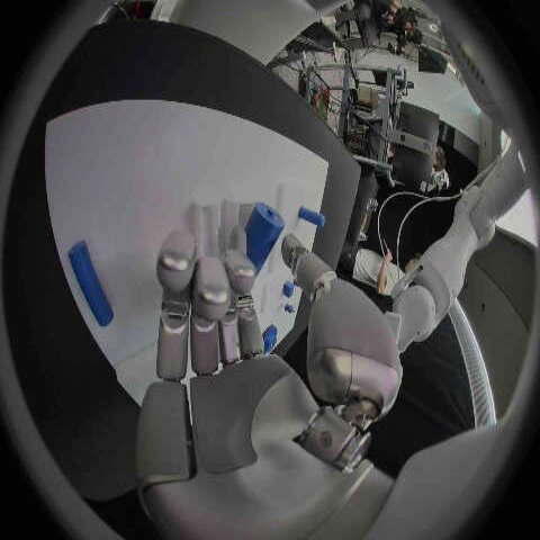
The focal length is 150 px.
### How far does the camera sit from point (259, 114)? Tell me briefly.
It's about 0.124 m away.

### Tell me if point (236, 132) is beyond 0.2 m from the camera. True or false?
False

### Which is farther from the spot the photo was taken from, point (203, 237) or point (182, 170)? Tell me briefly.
Point (203, 237).

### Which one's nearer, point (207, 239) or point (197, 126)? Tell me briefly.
It looks like point (197, 126) is nearer.

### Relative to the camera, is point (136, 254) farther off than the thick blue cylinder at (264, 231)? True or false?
False

